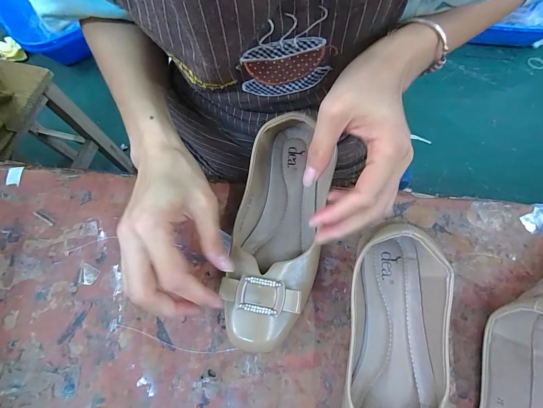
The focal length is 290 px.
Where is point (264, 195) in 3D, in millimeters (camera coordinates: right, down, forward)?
(-8, -9, 308)

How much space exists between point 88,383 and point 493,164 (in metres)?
1.438

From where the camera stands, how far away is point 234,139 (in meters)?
0.353

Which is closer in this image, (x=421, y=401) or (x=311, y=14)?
(x=311, y=14)

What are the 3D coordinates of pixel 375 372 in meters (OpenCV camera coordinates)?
(0.091, 0.147, 0.248)

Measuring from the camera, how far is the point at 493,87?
50.09 inches

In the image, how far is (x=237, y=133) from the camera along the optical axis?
13.77 inches

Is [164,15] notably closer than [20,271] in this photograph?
Yes

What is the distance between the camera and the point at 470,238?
0.302 meters

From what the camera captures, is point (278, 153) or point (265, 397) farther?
point (278, 153)

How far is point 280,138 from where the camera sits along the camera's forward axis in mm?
333

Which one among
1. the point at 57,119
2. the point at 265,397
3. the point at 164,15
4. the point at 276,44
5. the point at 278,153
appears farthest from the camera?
the point at 57,119

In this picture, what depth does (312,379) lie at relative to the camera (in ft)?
0.844

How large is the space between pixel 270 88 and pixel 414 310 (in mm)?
246

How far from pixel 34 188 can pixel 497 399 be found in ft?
1.664

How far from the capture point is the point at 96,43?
11.49 inches

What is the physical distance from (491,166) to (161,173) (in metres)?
1.374

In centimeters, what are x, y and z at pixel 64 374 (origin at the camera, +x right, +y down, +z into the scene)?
(-19.1, 15.7, 26.3)

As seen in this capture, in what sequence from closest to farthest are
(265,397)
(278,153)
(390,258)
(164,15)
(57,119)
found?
(164,15)
(265,397)
(390,258)
(278,153)
(57,119)

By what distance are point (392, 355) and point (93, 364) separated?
0.901ft

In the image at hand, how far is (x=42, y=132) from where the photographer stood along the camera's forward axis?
978 mm

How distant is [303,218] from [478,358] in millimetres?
203

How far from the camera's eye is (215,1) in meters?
0.158
